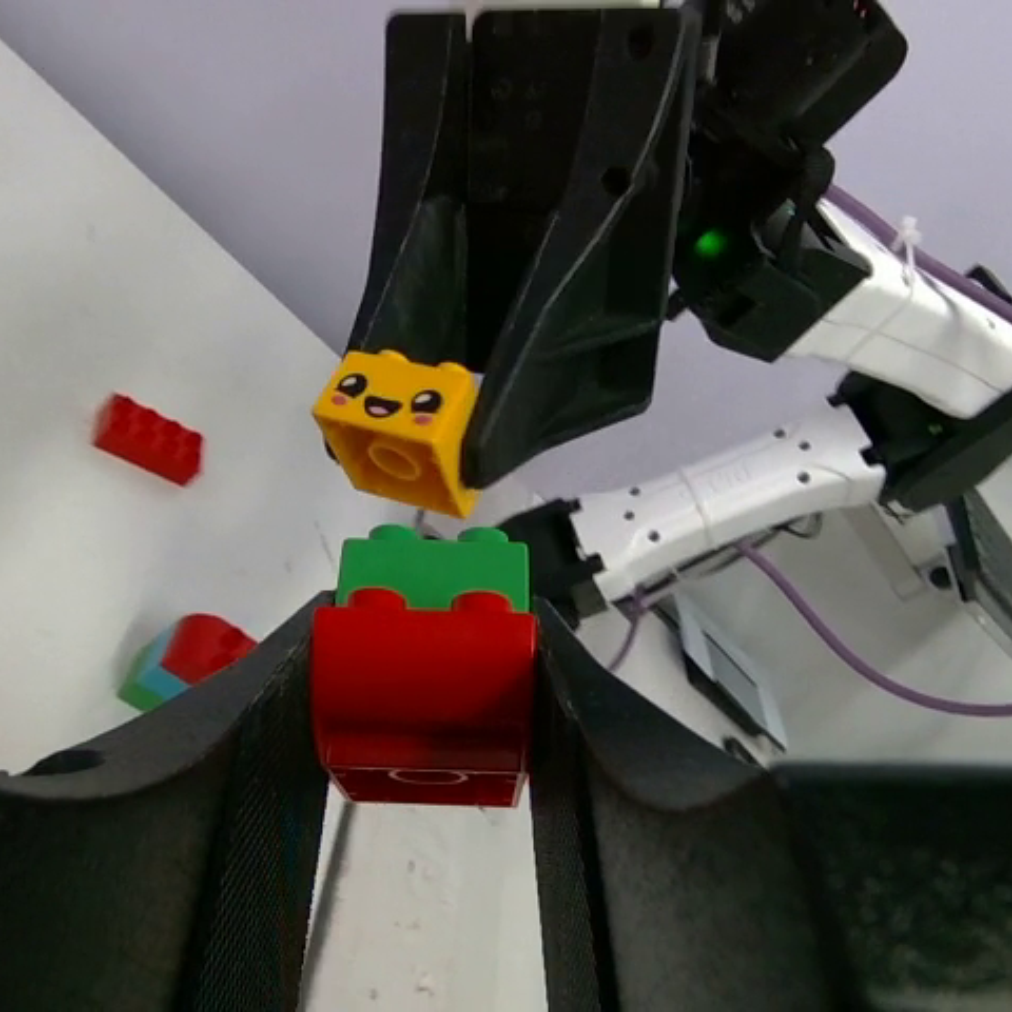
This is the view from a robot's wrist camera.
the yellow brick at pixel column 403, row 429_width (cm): 3.4
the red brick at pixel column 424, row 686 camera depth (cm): 11.5
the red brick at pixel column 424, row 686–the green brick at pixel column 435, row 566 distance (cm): 2.6
